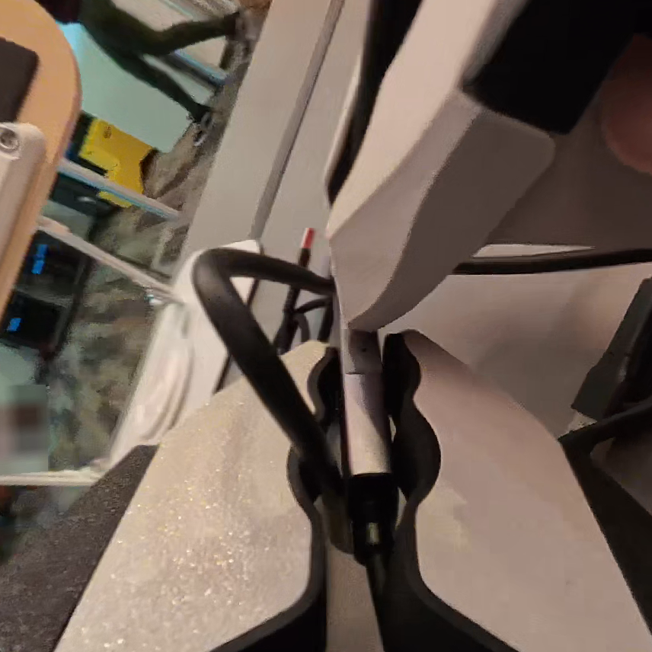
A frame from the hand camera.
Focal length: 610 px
Question: Find the distance between point (14, 242) and the camera.
Answer: around 31.3 cm

Question: I want to know how far point (336, 580) is from the hub near (363, 416).
Answer: around 12.8 cm

Question: Give the depth of the hub near (363, 416) relative to the camera.
Answer: around 10.5 cm

Question: Please estimate how far point (153, 41) lies from point (339, 29).
Answer: around 354.4 cm

Question: Tell me: point (339, 29) or point (149, 250), which is nearer the camera?
Answer: point (339, 29)

Question: Could you estimate how far point (153, 41) is from the camera?
Answer: around 357.5 cm

